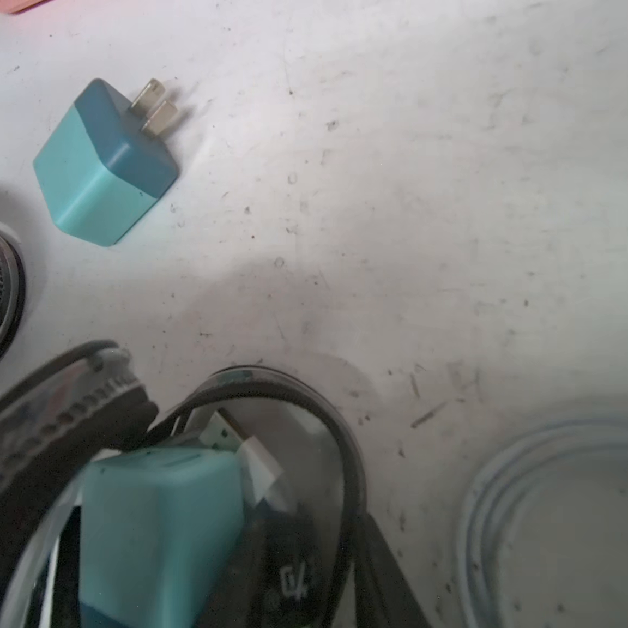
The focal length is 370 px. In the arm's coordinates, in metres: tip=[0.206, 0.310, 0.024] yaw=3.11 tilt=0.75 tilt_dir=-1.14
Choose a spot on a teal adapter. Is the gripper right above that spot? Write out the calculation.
Teal adapter: pixel (156, 538)
Where the gripper would land: (331, 515)
Offset right in the image ≈ -0.024 m
Offset up in the image ≈ 0.003 m
Image right, in the arm's axes = (cos(yaw), sin(yaw)) = (cos(3.11), sin(3.11)) = (-1.000, 0.032)
Image up, in the arm's axes = (-sin(yaw), cos(yaw)) = (-0.032, -1.000)
Move = offset right × image right + offset up × image up = -0.024 × (-1.000, 0.032) + 0.003 × (-0.032, -1.000) = (0.024, -0.004) m
New position = tip + move = (0.206, 0.310) + (0.024, -0.004) = (0.230, 0.306) m
Length of the move = √(0.024² + (-0.004)²) = 0.024 m
Lined up (within 0.02 m)? 0.024 ≥ 0.02, so no
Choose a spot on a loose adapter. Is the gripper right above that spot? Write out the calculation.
Loose adapter: pixel (108, 164)
Where the gripper would land: (331, 515)
Offset right in the image ≈ -0.072 m
Offset up in the image ≈ 0.108 m
Image right, in the arm's axes = (cos(yaw), sin(yaw)) = (cos(3.11), sin(3.11)) = (-1.000, 0.032)
Image up, in the arm's axes = (-sin(yaw), cos(yaw)) = (-0.032, -1.000)
Move = offset right × image right + offset up × image up = -0.072 × (-1.000, 0.032) + 0.108 × (-0.032, -1.000) = (0.069, -0.110) m
New position = tip + move = (0.206, 0.310) + (0.069, -0.110) = (0.275, 0.200) m
Length of the move = √(0.069² + (-0.110)²) = 0.130 m
Lined up (within 0.02 m)? 0.130 ≥ 0.02, so no
